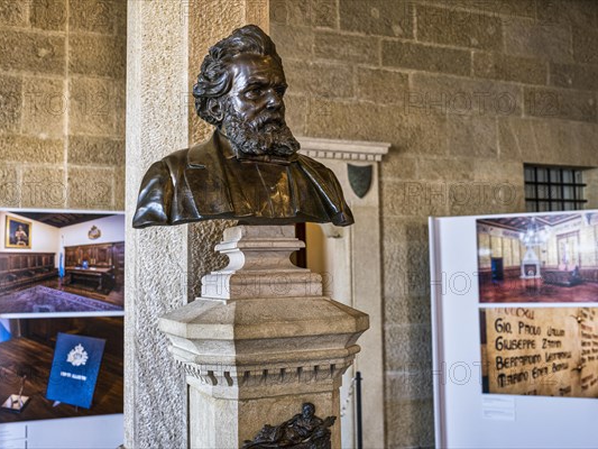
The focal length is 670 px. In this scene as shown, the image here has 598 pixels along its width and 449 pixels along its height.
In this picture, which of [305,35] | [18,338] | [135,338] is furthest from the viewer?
[305,35]

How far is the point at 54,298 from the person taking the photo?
3.14 m

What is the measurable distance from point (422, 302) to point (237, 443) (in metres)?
2.73

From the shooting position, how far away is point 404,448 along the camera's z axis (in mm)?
4096

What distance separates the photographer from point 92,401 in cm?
311

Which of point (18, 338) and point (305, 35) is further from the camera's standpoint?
point (305, 35)

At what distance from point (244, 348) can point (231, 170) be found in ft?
1.62

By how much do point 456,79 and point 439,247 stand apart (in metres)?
1.28

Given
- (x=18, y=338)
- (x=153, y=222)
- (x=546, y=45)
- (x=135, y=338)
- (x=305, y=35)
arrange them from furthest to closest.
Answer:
(x=546, y=45) > (x=305, y=35) > (x=18, y=338) > (x=135, y=338) > (x=153, y=222)

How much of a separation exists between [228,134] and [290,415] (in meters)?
0.76

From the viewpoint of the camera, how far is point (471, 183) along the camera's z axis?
440 cm

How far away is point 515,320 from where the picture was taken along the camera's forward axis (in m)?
3.55

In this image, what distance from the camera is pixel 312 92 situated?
3.96 metres

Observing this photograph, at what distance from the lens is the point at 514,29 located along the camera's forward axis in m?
4.62

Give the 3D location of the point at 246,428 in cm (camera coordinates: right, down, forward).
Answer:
(-13, 51, 166)

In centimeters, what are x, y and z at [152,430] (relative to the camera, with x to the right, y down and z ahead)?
(-49, 68, 221)

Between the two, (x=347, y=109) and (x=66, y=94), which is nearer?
(x=66, y=94)

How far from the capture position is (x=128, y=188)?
2.44 m

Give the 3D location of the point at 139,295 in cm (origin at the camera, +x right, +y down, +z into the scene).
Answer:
(-54, 24, 226)

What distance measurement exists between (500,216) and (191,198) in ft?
7.76

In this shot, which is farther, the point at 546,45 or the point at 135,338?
the point at 546,45

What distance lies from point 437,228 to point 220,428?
7.67 ft

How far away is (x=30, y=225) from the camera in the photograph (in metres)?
3.08
